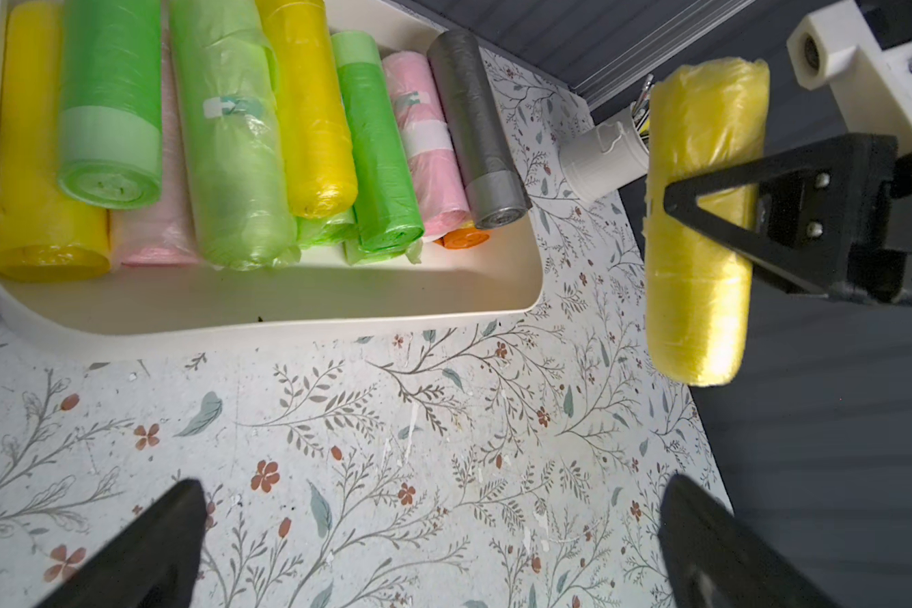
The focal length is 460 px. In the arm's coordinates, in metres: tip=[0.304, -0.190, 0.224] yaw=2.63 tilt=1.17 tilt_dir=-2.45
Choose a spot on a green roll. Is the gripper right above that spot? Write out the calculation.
Green roll: pixel (108, 173)
Spot straight below the gripper: (164, 529)
Gap right in the image ≈ -0.076 m
Gap up in the image ≈ 0.123 m
Image right, in the arm's axes = (cos(yaw), sin(yaw)) = (cos(2.63), sin(2.63)) = (-0.872, 0.490)
Image up, in the arm's axes = (-sin(yaw), cos(yaw)) = (-0.490, -0.872)
Move = gap right * image right + gap up * image up = -0.076 * (-0.872, 0.490) + 0.123 * (-0.490, -0.872) = (0.006, -0.144) m
New position = tip + move = (0.304, -0.190) + (0.006, -0.144) = (0.310, -0.334) m
Length of the move = sqrt(0.006^2 + (-0.144)^2) = 0.144 m
Lined up (within 0.02 m)? 0.144 >= 0.02, so no
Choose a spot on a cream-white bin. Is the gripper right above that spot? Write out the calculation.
Cream-white bin: pixel (254, 304)
Spot straight below the gripper: (164, 529)
Gap right in the image ≈ 0.018 m
Gap up in the image ≈ 0.115 m
Image right, in the arm's axes = (cos(yaw), sin(yaw)) = (cos(2.63), sin(2.63)) = (-0.872, 0.490)
Image up, in the arm's axes = (-sin(yaw), cos(yaw)) = (-0.490, -0.872)
Move = gap right * image right + gap up * image up = 0.018 * (-0.872, 0.490) + 0.115 * (-0.490, -0.872) = (-0.072, -0.091) m
New position = tip + move = (0.304, -0.190) + (-0.072, -0.091) = (0.232, -0.281) m
Length of the move = sqrt((-0.072)^2 + (-0.091)^2) = 0.116 m
Lined up (within 0.02 m)? 0.116 >= 0.02, so no
